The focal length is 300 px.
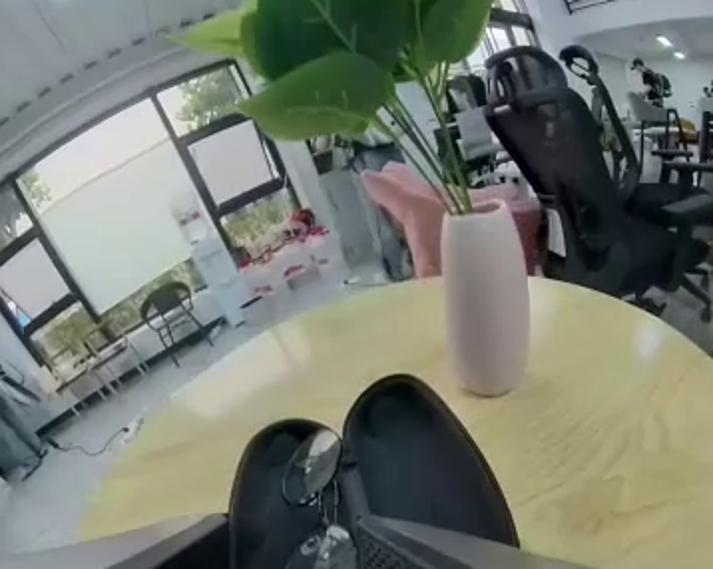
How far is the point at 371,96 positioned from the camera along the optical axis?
0.153m

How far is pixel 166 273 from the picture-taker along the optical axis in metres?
2.867

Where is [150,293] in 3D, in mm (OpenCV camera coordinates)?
(-1965, -9, 2526)

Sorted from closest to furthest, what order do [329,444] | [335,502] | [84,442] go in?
[335,502] < [329,444] < [84,442]

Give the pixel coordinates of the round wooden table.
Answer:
(644, 438)

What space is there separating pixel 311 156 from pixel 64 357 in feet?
10.901

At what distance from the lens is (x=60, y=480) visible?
1.209 metres

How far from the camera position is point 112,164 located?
2487 millimetres

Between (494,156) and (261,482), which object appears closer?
(261,482)

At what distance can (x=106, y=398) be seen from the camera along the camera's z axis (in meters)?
2.172

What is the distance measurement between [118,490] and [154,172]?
3.389 metres

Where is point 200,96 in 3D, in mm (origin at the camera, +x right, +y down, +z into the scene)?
(-1494, -2082, 2839)

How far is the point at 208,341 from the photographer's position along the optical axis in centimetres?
262.7

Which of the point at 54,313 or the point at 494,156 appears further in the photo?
the point at 494,156

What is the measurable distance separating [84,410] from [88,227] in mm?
1933

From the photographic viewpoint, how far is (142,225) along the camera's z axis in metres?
2.703

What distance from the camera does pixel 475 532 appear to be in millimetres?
102

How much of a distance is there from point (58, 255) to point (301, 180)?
8.654ft
